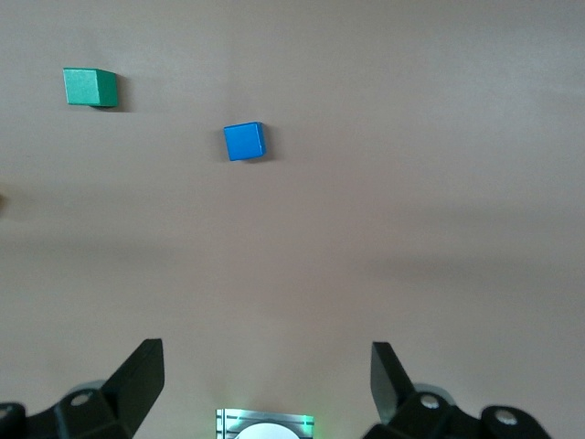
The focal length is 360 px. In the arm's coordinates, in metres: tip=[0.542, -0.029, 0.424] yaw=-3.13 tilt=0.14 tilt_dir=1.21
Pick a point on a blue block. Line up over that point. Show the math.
Blue block: pixel (244, 139)
Spot straight below the gripper: (298, 194)
Error right in the image ≈ -0.076 m
Error up in the image ≈ 0.088 m
Image right, in the arm's axes = (cos(yaw), sin(yaw)) = (cos(-3.13), sin(-3.13)) = (-1.000, -0.012)
Image up, in the arm's axes = (-sin(yaw), cos(yaw)) = (0.012, -1.000)
Move = error right · image right + error up · image up = -0.076 · (-1.000, -0.012) + 0.088 · (0.012, -1.000) = (0.077, -0.087) m
Goal = tip + move = (0.542, -0.029) + (0.077, -0.087) = (0.619, -0.116) m
Distance to move = √(0.077² + (-0.087)²) = 0.116 m
Lined up already (within 0.02 m)? 0.116 ≥ 0.02, so no
